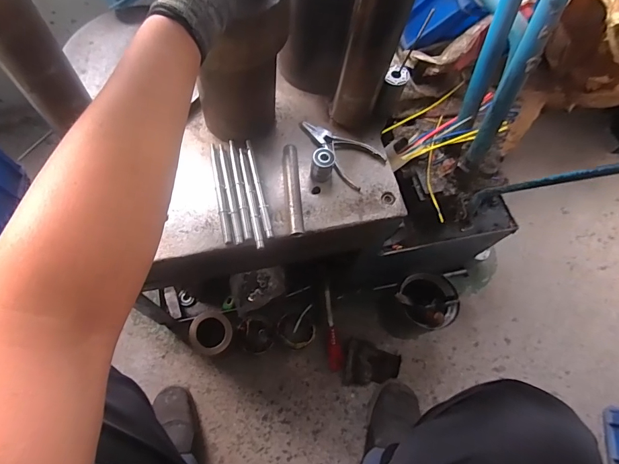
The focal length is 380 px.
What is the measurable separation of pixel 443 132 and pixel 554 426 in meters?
0.439

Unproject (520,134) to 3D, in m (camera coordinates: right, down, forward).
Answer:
(0.561, -0.264, 1.110)

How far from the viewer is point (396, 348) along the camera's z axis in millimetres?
922

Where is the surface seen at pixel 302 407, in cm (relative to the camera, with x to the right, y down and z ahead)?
(-2.2, 39.1, 84.5)

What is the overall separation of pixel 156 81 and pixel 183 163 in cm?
28.5

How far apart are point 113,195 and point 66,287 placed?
6.5cm

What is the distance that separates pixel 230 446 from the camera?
2.612ft

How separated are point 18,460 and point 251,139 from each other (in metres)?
0.493

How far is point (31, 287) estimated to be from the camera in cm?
19.1

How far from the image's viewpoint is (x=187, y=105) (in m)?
0.316

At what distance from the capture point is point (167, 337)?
86.3cm

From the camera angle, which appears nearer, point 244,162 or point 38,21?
point 38,21

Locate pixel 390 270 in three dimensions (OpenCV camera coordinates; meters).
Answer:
(0.183, 0.090, 0.923)

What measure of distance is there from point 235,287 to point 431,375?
49.1 cm

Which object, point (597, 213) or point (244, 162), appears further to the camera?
point (597, 213)

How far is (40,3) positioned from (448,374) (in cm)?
131.8

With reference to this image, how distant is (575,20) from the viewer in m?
0.981

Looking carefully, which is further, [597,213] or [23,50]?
[597,213]

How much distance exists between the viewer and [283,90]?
62.1 centimetres

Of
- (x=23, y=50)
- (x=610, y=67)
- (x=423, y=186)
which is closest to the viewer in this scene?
(x=23, y=50)

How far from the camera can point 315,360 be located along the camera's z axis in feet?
2.890

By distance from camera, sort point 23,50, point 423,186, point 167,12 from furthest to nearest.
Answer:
point 423,186
point 23,50
point 167,12

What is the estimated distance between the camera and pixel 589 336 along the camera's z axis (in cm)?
97.5
